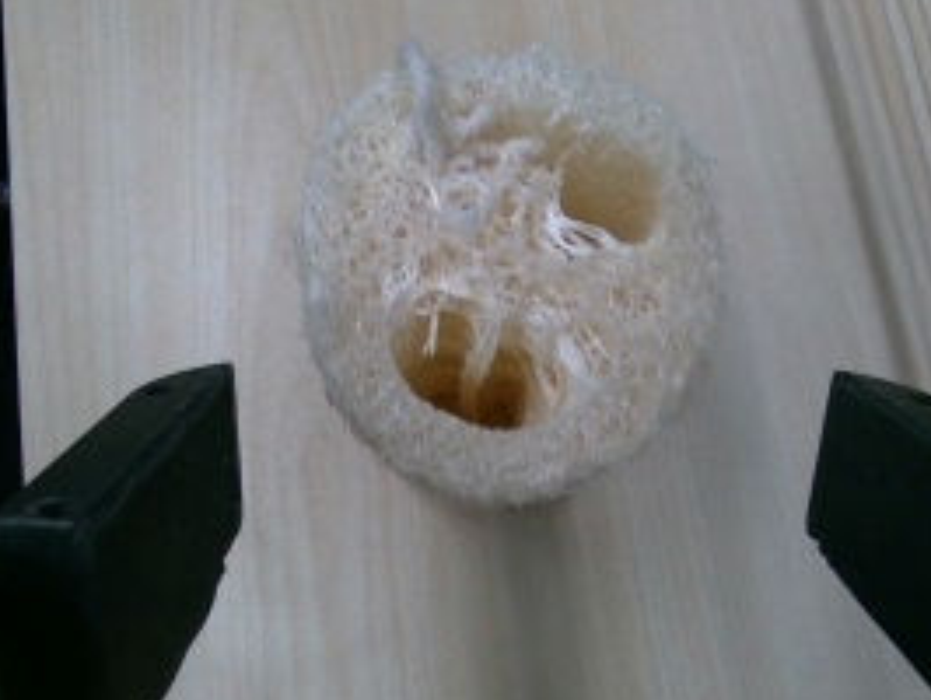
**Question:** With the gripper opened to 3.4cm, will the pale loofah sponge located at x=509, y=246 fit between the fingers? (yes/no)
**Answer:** No

